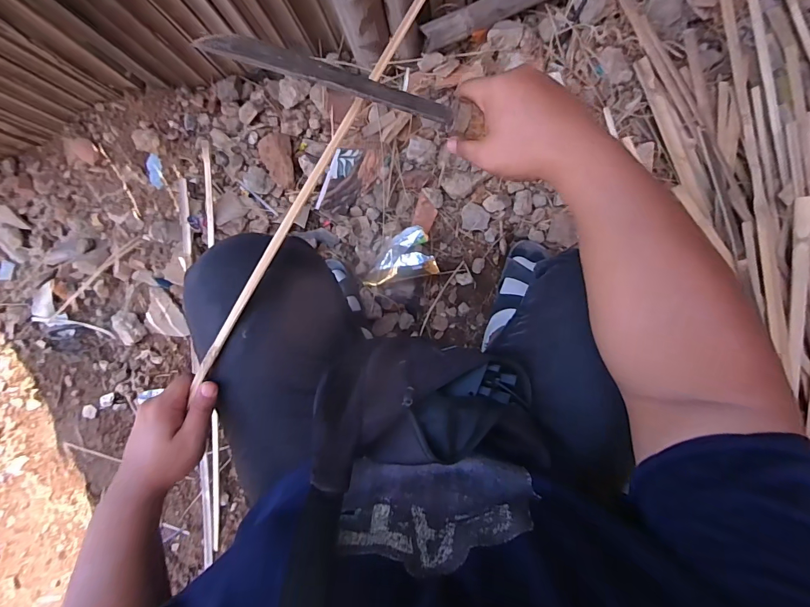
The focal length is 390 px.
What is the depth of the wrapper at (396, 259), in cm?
75.5
